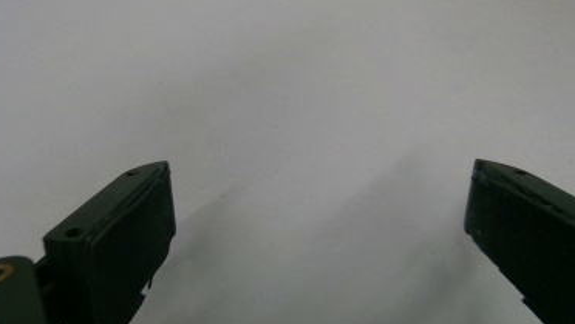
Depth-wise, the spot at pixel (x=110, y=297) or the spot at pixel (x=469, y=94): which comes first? The spot at pixel (x=110, y=297).
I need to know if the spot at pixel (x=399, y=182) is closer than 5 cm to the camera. Nope.
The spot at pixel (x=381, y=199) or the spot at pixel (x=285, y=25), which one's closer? The spot at pixel (x=381, y=199).
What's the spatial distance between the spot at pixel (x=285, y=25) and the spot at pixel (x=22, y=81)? 11.7 cm.
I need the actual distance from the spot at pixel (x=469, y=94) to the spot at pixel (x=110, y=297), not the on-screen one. 14.1 cm.
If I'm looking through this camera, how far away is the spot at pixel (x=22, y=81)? 14.2 cm.
